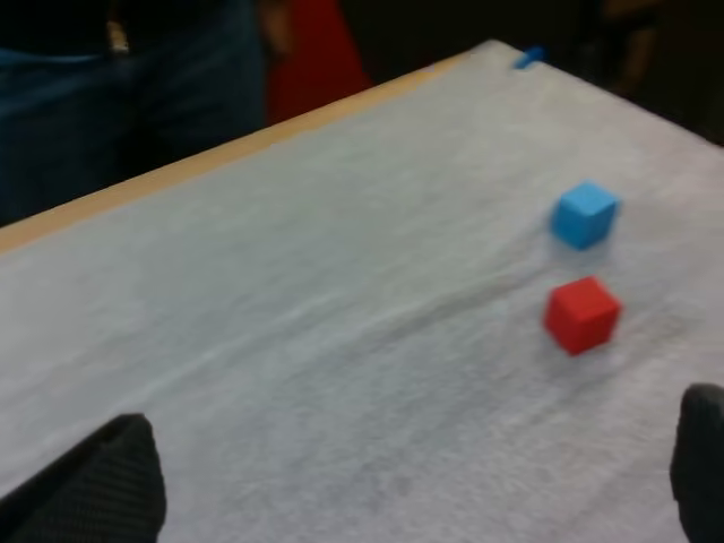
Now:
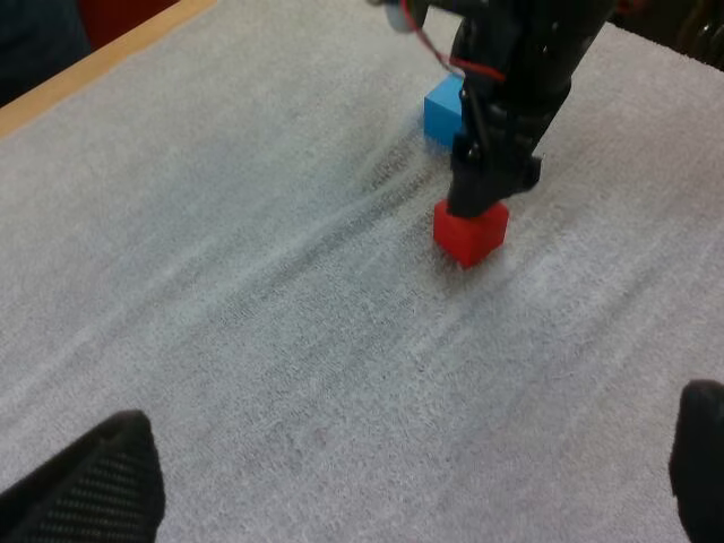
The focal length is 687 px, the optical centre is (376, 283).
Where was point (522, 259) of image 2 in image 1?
[629, 358]
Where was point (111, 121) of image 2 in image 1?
[270, 184]
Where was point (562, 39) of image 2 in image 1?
moved
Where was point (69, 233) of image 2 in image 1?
[216, 269]
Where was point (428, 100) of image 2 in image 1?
[556, 200]
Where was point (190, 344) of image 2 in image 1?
[300, 379]
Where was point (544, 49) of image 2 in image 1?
moved
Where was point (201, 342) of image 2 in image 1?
[310, 379]
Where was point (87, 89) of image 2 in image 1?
[255, 157]
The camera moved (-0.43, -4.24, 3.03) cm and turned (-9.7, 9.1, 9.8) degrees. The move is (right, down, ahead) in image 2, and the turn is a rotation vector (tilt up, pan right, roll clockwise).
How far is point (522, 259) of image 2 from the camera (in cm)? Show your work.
Match in image 1: (629, 358)
Lens distortion: small
Without the rotation = (629, 358) rotated by (9.7, -9.1, -9.8) degrees = (510, 208)
Parallax in y = 208 - 259 = -51 px
Pixels from centre = 208 - 283 = -75 px
Depth = (focal length * move down - pixels from centre * move ahead) / parallax = (687 * (-4.24) - (-75) * 3.03) / (-51) = (-2912.88 - (-227.25)) / (-51) = -2685.63 / (-51) = 52.7 cm
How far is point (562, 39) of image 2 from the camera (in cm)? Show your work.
Match in image 1: it moved, so can't triangulate
Depth by eye ≈ 33.8 cm
